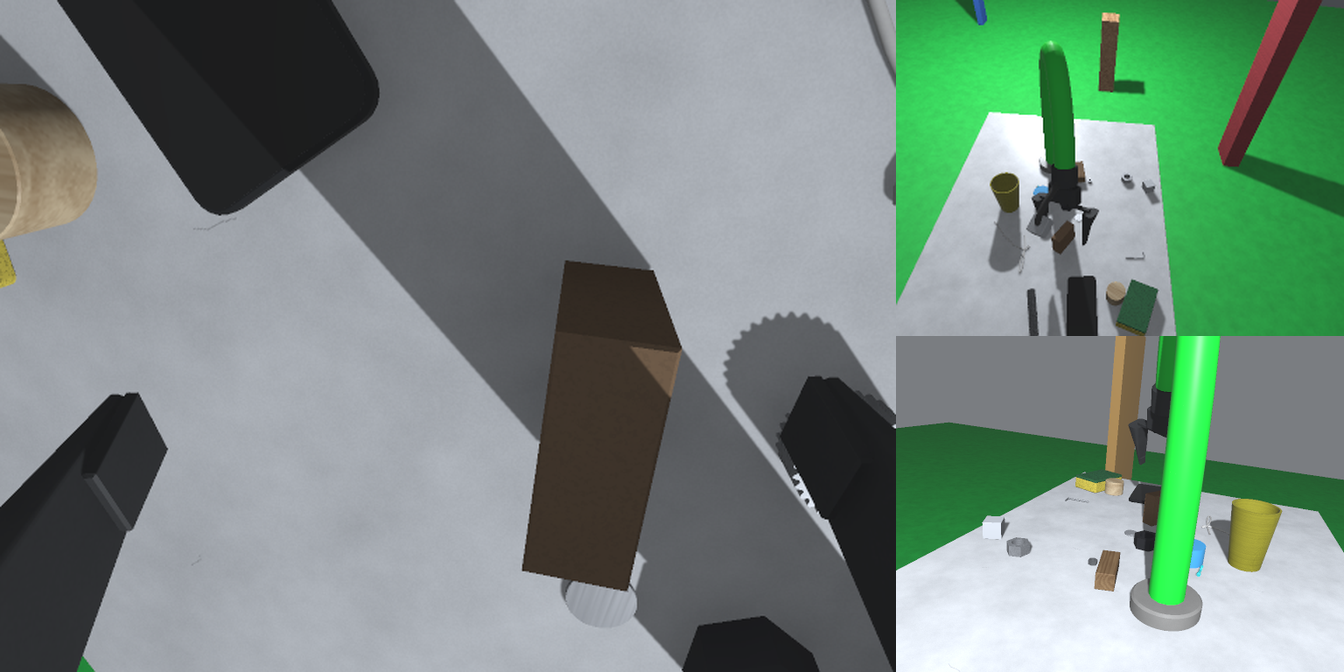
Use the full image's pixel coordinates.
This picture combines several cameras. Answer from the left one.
end effector to the coin axial:
4 cm
fingertip-to-box seen at (601,425) distance:
4 cm
lateral correction for the coin:
right
